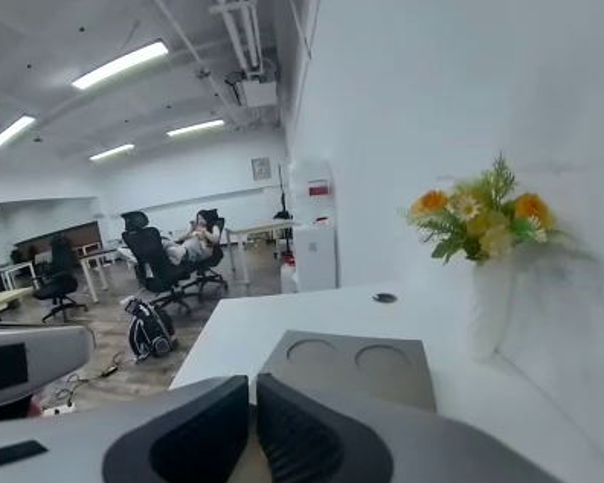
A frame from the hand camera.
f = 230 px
Looking at this photo, what's the depth of pixel [188, 396], in m? about 0.07 metres
Verify: pixel [118, 195] has smaller depth from the camera than the container at pixel [356, 366]. True or false? Answer "NOT_FOUND" if you can't see it. false
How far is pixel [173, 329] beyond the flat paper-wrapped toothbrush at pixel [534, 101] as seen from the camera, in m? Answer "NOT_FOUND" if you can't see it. NOT_FOUND
